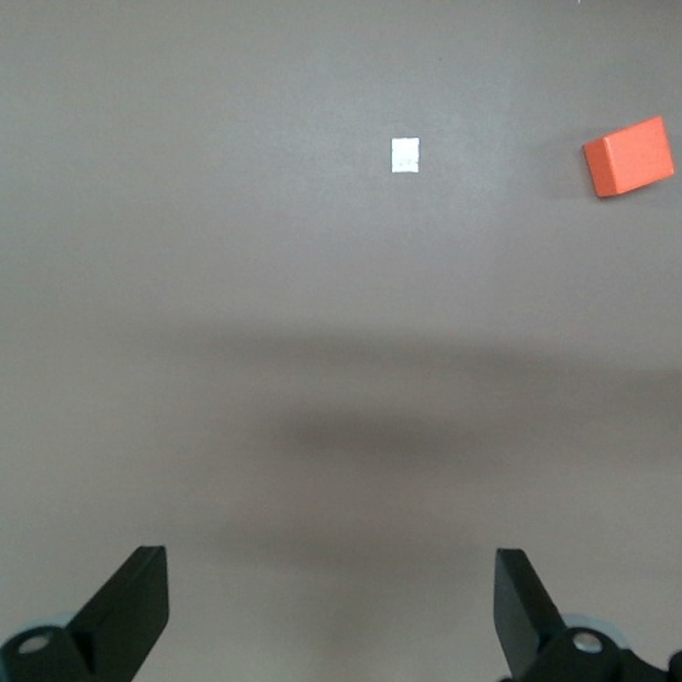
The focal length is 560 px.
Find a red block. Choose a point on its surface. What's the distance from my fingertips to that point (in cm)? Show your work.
Where the fingertips would meet: at (332, 561), depth ~ 16.4 cm
Red block: at (629, 158), depth ~ 45.9 cm
Ahead = object depth - fingertip depth = 45.9 - 16.4 = 29.5 cm
Right of the fingertips ~ 22.8 cm
Down from the fingertips ~ -22.2 cm
Distance = sqrt(ahead**2 + right**2 + down**2) = sqrt(29.5**2 + 22.8**2 + (-22.2)**2) = 43.4 cm
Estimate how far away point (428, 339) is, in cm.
54.4
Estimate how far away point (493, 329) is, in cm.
54.0
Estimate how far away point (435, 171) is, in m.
0.510
